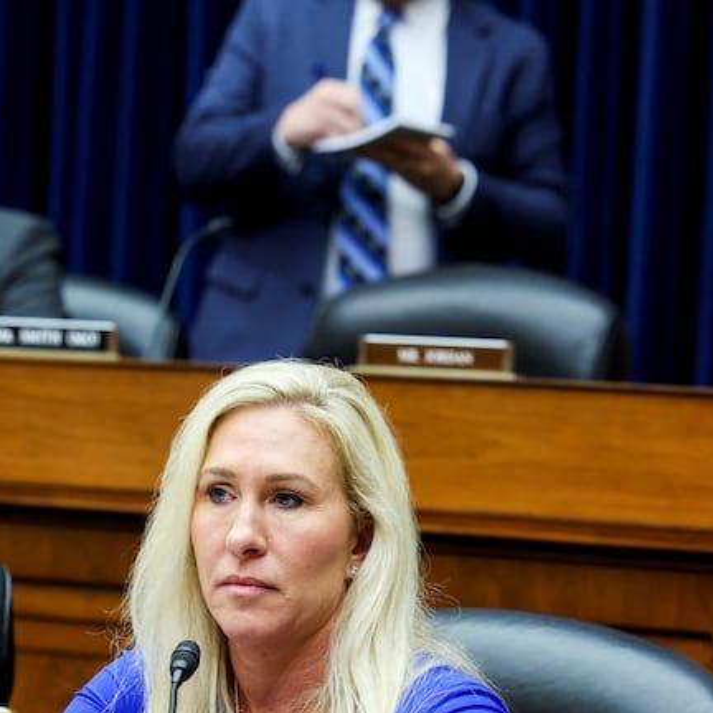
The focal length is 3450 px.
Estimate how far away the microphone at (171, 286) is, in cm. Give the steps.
Edge pixels: (228, 217), (150, 345)
Actual span across the view ≈ 28.6 cm
Span in the image = √((228 - 150)² + (345 - 217)²) = 150 px
Distance = focal length · actual span / span in the image = 3450 · 28.6 / 150 = 657.8 cm
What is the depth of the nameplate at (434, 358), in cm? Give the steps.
Edge pixels: (356, 353), (513, 358)
Actual span across the view ≈ 24.5 cm
Span in the image = √((513 - 356)² + (358 - 353)²) = 157 px
Distance = focal length · actual span / span in the image = 3450 · 24.5 / 157 = 538.4 cm
